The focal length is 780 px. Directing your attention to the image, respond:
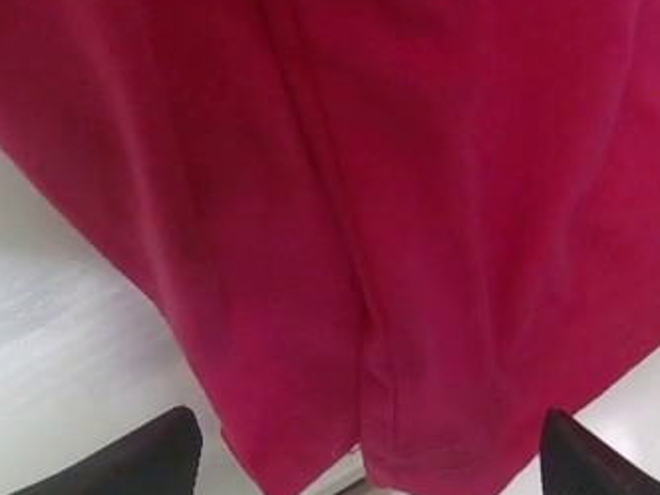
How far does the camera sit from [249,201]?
0.512 ft

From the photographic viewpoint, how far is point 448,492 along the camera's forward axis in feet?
0.592

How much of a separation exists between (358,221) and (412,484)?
66 millimetres

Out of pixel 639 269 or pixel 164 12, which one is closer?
pixel 164 12

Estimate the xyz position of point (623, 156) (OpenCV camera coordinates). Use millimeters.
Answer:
(70, -22, 185)

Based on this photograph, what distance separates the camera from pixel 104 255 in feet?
0.517

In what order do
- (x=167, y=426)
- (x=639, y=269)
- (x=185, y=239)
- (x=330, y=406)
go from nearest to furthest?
1. (x=167, y=426)
2. (x=185, y=239)
3. (x=330, y=406)
4. (x=639, y=269)

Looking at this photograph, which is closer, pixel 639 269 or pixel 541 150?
pixel 541 150

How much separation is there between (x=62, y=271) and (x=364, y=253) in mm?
62

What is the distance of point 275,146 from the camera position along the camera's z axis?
0.153 m

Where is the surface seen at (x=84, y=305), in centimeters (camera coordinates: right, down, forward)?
(-5.2, 1.3, 17.0)

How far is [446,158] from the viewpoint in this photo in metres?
0.155

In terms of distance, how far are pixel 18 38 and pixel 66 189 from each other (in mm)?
28

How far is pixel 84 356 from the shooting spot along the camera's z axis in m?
0.177

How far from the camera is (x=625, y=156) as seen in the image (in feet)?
0.609

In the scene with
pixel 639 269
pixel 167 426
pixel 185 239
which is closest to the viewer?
pixel 167 426

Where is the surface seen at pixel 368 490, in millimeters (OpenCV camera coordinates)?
(12, 75, 237)

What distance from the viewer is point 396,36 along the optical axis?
5.76 inches

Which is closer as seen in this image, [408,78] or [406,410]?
[408,78]

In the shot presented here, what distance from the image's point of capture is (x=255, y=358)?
6.64 inches

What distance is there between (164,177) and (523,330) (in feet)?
0.287

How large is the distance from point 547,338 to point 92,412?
0.111 m

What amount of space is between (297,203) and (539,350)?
0.241ft
